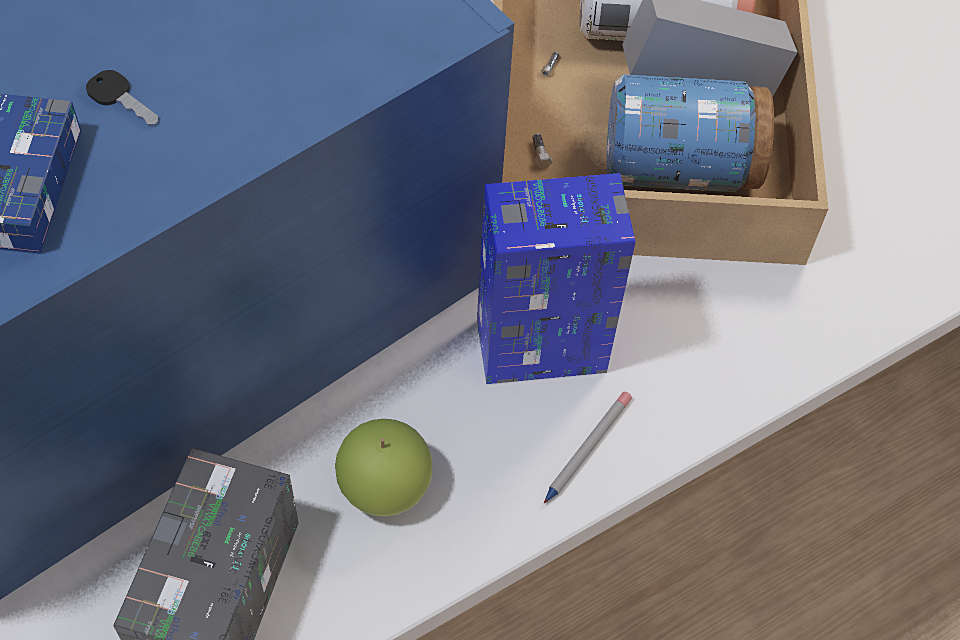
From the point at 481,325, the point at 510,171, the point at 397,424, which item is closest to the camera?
the point at 397,424

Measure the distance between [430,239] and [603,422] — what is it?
0.186 meters

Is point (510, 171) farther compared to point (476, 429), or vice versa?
point (510, 171)

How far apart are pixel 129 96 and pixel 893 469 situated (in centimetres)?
129.3

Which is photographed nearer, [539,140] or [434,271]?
[434,271]

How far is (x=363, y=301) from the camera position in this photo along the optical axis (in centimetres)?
101.1

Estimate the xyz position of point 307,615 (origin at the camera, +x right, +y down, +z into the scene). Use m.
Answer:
(-0.117, 0.201, 0.973)

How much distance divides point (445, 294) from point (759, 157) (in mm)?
267

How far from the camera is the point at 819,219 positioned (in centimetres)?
108.8

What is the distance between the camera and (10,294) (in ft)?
2.539

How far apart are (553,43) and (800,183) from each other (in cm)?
25.8

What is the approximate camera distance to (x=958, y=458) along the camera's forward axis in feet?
6.120

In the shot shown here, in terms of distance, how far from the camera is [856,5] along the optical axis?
4.246 ft

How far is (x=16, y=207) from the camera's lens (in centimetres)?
77.1

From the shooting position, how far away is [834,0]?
129.7 cm

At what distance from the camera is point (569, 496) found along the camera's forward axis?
1.026 metres

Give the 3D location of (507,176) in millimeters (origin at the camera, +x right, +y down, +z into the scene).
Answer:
(23, -118, 1174)
